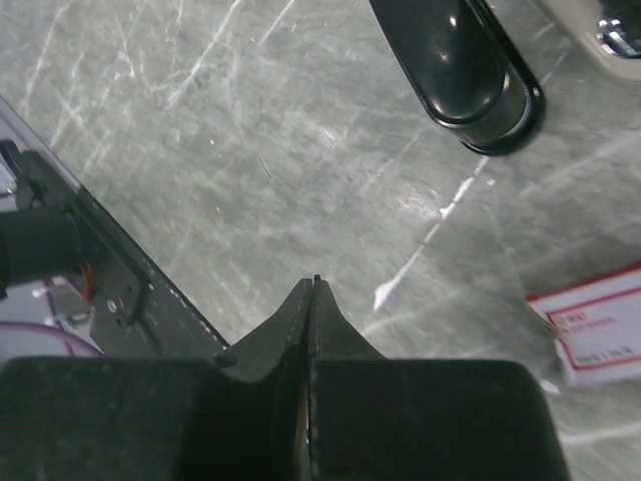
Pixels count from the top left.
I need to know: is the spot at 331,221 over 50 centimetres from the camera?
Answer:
no
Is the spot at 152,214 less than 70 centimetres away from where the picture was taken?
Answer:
yes
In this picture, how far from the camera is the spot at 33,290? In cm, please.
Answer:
Around 42.1 centimetres.
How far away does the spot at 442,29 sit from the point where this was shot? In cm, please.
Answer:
Roughly 12.1 centimetres from the viewpoint.
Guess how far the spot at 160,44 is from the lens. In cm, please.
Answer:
It's about 26.7 centimetres away.
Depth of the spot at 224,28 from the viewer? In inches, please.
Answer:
Around 9.3 inches.
